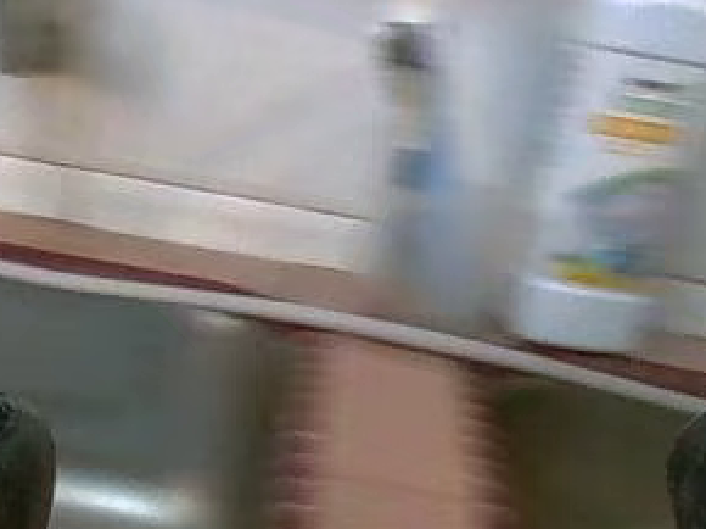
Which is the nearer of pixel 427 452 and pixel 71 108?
pixel 427 452

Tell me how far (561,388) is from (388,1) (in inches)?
8.61

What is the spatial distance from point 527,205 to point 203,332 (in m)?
0.194

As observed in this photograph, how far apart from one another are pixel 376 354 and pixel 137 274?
0.492 feet

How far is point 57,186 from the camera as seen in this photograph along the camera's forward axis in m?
0.620

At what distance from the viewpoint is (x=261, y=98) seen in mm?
605

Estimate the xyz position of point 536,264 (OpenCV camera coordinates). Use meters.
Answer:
(0.100, 0.001, 0.550)

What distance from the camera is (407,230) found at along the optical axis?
20.22 inches

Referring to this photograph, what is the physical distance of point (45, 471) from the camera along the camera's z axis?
0.095 metres

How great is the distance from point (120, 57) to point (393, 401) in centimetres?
28.7

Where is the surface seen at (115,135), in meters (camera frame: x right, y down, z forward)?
(-0.149, -0.080, 0.611)

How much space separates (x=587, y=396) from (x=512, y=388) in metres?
0.042

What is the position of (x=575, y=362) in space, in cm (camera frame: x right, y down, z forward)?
(12.3, 5.5, 55.3)

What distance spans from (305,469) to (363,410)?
0.067 metres

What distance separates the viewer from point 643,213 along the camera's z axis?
21.20 inches

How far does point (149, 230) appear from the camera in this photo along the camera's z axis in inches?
24.64

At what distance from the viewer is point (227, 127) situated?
2.002 ft

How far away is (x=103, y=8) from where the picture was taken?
591 millimetres

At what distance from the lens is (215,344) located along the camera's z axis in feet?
1.757
